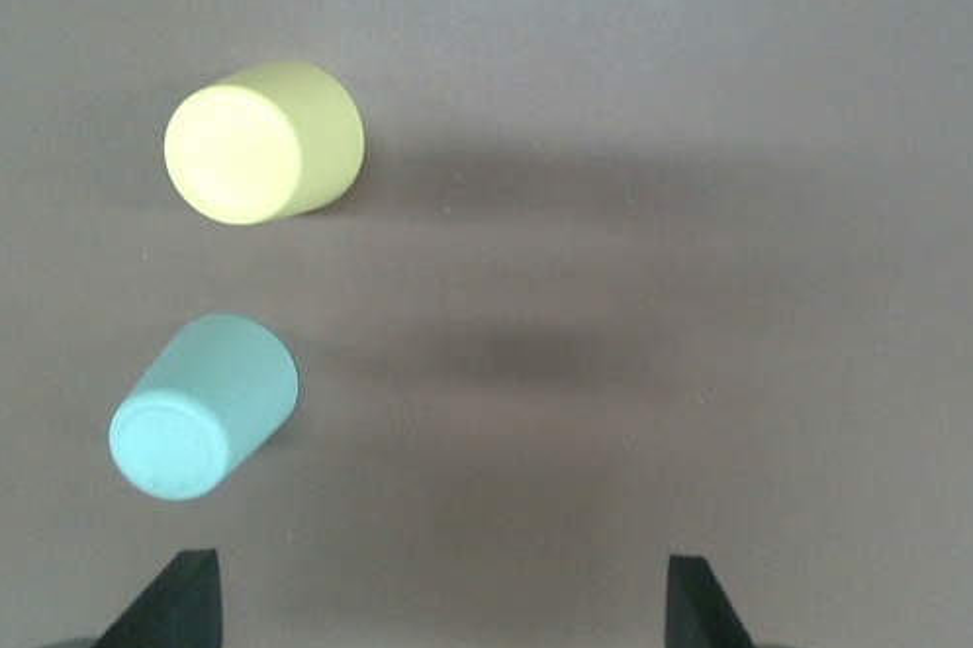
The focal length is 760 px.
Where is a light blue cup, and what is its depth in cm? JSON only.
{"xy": [216, 392], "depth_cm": 35.3}
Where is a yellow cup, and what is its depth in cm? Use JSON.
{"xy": [265, 145], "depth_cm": 30.3}
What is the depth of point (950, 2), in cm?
35.3
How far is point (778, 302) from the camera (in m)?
0.399
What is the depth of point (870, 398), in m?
0.414
